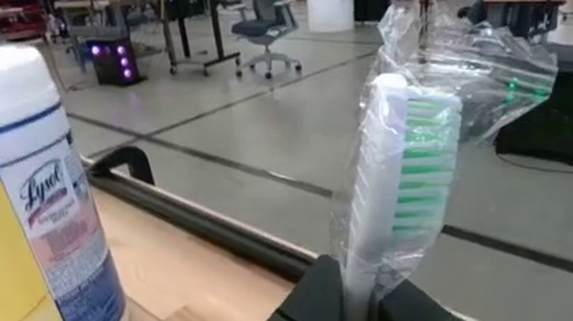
How much further from the lens than the green-and-white toothbrush at <397, 169> is pixel <208, 134>? Tell me briefly.
The front-to-back separation from the green-and-white toothbrush at <397, 169> back to pixel <208, 134> is 3.32 m.

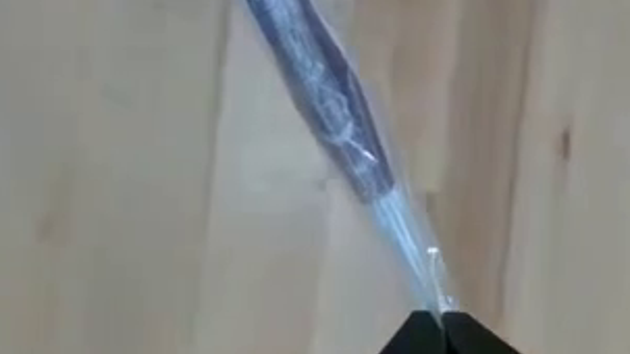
How much further from the lens than pixel <215, 230> is pixel <525, 161>? Tell me briefly.
The front-to-back separation from pixel <215, 230> back to pixel <525, 161> is 0.04 m.

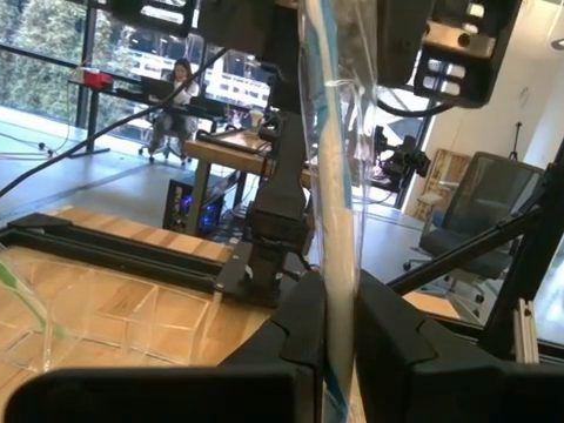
How much further from the lens than pixel <203, 174> is pixel <91, 45>? Tell me briefly.
The front-to-back separation from pixel <203, 174> back to pixel <91, 45> is 2.31 m.

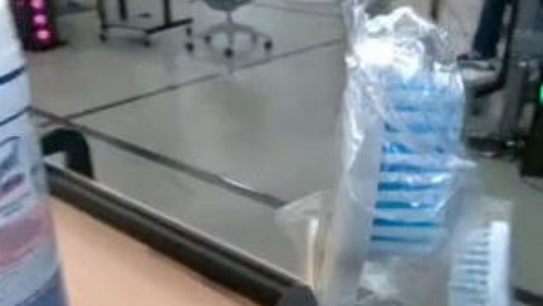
How much further from the lens than the wrapped blue toothbrush at <407, 152> is pixel <61, 35>? Tell me briefly.
The front-to-back separation from the wrapped blue toothbrush at <407, 152> back to pixel <61, 35> is 5.34 m.

